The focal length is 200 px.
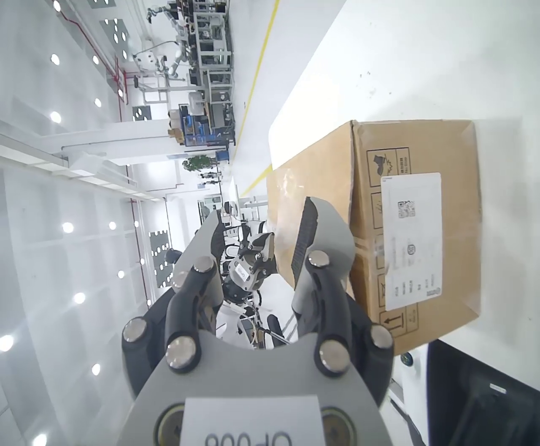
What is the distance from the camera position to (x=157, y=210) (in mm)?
7511

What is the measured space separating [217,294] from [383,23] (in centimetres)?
42.9

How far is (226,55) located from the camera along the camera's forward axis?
4355mm

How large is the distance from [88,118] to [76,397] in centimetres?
624.8

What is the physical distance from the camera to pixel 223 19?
13.885 feet

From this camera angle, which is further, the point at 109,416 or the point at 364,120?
the point at 109,416

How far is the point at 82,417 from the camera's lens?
3.60 metres

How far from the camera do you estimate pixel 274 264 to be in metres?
0.38

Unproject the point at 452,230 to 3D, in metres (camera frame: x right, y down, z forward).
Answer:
(0.203, 0.018, 0.199)

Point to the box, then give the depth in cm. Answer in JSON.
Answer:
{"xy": [455, 148], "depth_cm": 19.5}

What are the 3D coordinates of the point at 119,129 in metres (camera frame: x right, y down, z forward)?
(-3.726, -2.214, 5.198)

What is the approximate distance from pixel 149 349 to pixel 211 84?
18.839 feet

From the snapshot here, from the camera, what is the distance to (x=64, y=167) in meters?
4.04

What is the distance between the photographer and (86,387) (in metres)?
3.95

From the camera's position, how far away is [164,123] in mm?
5495

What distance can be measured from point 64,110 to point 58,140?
684mm

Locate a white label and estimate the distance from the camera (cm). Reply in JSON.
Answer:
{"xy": [411, 240], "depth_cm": 18.7}

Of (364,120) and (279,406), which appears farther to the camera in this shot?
(364,120)

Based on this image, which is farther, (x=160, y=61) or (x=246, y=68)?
(x=160, y=61)
